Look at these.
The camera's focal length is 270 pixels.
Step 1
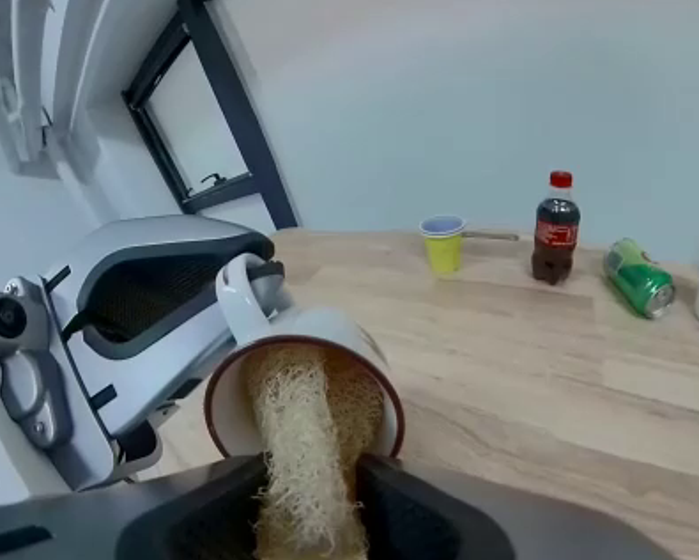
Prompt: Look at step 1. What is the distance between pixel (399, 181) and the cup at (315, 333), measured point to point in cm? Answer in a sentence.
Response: The straight-line distance between pixel (399, 181) and the cup at (315, 333) is 95.4 cm.

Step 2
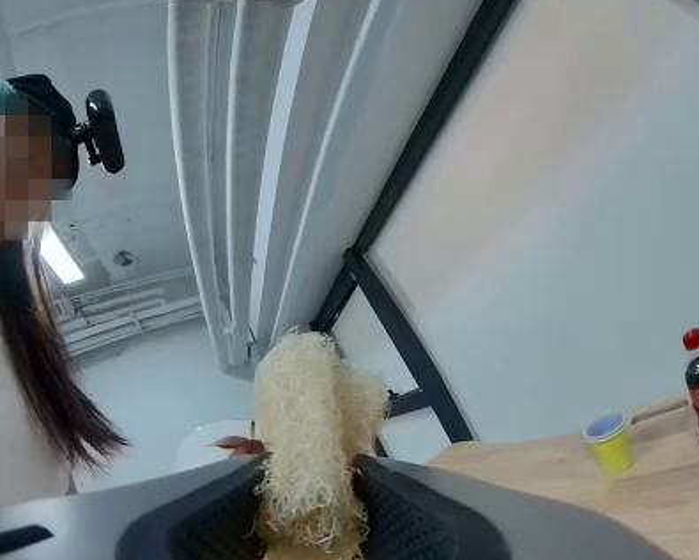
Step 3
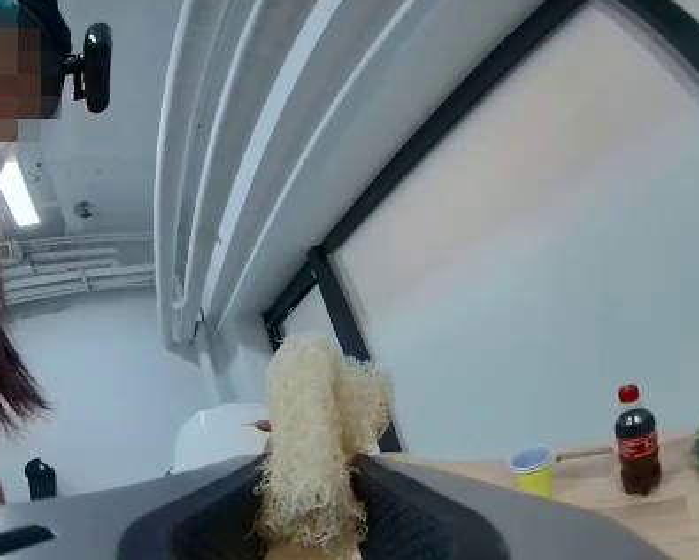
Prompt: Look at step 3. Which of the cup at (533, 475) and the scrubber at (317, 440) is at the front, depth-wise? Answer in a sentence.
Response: Between the cup at (533, 475) and the scrubber at (317, 440), the lens is nearest to the scrubber.

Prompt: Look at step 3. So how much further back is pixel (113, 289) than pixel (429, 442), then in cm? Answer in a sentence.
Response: Pixel (113, 289) is farther from the camera than pixel (429, 442) by 123.9 cm.

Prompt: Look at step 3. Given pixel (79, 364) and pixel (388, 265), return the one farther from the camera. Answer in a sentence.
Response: Between pixel (79, 364) and pixel (388, 265), the one lying at greater depth is pixel (79, 364).

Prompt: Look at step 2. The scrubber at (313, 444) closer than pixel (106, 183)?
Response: Yep.

